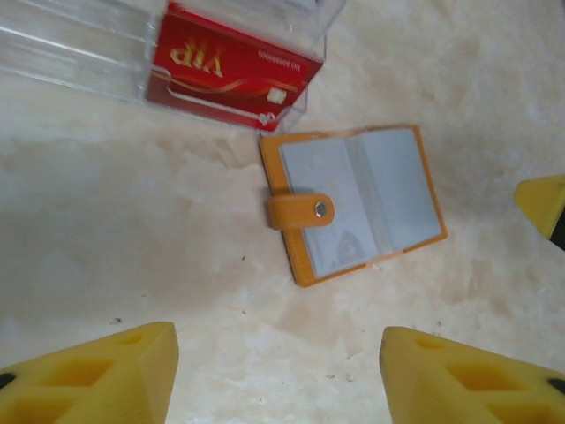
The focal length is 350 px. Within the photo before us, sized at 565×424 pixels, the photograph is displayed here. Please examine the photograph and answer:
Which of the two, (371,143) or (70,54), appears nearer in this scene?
(70,54)

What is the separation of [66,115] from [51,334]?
11.2 centimetres

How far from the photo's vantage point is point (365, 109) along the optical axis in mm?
294

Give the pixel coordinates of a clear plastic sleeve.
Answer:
(53, 44)

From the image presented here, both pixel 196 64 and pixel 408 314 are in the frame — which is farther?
pixel 408 314

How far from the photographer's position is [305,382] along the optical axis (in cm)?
21.5

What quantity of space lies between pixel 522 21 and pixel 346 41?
0.356 meters

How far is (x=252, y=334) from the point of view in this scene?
20.7cm

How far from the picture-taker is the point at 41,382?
0.205 feet

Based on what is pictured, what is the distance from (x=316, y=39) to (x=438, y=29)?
0.180 metres

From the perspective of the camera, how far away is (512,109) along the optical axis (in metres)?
0.415

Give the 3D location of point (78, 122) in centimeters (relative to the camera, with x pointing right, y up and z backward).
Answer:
(-10.8, 5.0, -18.7)

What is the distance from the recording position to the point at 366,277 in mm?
256

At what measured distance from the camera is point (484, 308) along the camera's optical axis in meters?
0.310

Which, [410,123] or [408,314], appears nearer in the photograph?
[408,314]

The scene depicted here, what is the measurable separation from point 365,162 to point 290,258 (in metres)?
0.099

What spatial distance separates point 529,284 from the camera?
0.351 metres

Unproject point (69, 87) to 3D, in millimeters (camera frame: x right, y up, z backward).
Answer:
(-114, 70, -189)
